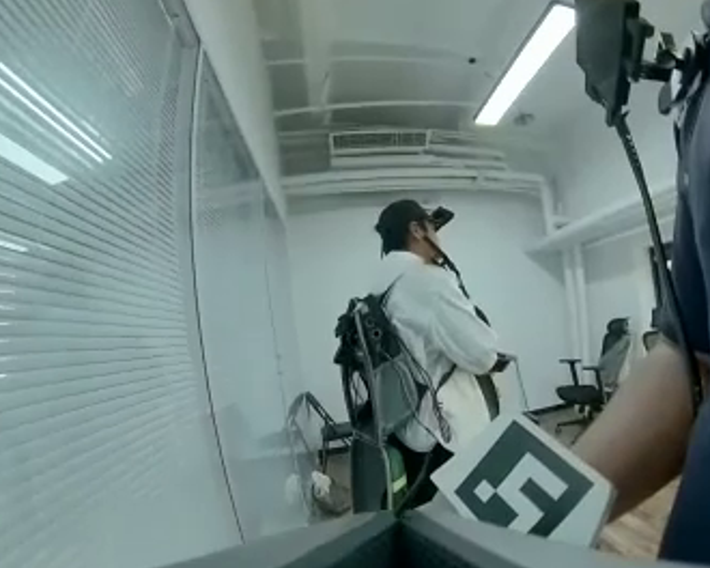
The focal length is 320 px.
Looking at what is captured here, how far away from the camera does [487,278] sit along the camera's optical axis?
346.4cm

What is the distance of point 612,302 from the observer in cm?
282.9

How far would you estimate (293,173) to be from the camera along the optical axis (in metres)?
3.317

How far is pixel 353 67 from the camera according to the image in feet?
8.537

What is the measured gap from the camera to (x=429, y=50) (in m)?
2.426

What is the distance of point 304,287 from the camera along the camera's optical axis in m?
3.259

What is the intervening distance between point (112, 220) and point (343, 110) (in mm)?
2915

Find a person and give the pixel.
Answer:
[431, 347]

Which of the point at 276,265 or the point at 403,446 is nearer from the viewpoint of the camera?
the point at 403,446

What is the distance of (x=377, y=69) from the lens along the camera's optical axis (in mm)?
2644

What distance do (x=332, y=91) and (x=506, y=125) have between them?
1.846 metres

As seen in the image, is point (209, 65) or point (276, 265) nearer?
point (209, 65)

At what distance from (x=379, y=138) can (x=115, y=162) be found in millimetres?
2698

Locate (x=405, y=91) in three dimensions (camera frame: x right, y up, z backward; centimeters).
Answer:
(43.9, 182.6, -290.0)

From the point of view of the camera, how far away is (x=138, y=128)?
0.688 meters

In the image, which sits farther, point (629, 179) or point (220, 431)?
point (629, 179)

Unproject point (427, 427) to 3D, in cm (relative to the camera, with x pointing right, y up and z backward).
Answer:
(20.1, -40.0, -83.6)

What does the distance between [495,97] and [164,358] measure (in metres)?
2.557
